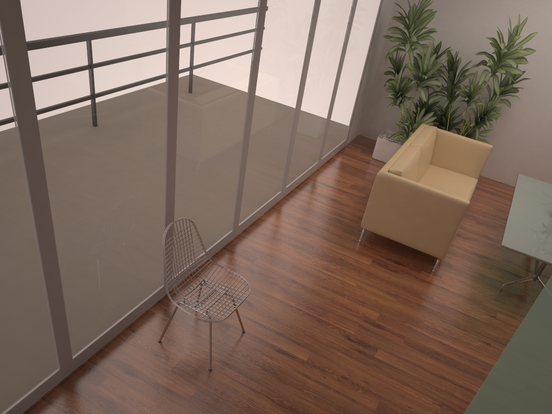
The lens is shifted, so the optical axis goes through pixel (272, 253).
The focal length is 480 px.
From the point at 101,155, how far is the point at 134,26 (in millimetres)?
684

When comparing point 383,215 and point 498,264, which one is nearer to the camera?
point 383,215

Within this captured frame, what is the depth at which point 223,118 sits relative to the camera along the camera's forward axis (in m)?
3.57

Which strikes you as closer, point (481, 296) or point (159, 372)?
point (159, 372)

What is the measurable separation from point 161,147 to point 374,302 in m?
2.25

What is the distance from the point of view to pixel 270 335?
3666mm

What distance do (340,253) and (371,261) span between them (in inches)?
12.2

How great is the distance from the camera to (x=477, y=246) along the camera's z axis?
17.1ft

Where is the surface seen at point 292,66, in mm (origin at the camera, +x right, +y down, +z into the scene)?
(180, -1678, 4277)

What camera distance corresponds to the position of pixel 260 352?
351 centimetres

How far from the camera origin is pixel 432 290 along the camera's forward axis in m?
4.44

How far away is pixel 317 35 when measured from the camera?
4.49 metres

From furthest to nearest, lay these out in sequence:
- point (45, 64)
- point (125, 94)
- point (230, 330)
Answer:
point (230, 330) > point (125, 94) > point (45, 64)

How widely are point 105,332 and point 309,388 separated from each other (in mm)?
1466

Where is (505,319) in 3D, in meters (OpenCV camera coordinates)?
(2.09, 0.59, 4.26)

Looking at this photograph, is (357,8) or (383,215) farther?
(357,8)

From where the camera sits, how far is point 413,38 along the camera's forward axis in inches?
221

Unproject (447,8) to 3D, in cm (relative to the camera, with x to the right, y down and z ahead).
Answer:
(223, -311, 605)

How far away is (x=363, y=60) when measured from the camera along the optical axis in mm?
6056

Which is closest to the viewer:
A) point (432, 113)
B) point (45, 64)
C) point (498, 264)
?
point (45, 64)

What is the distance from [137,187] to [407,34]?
5036mm

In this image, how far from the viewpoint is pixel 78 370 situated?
3.15 m

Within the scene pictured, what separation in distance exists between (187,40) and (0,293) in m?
1.76
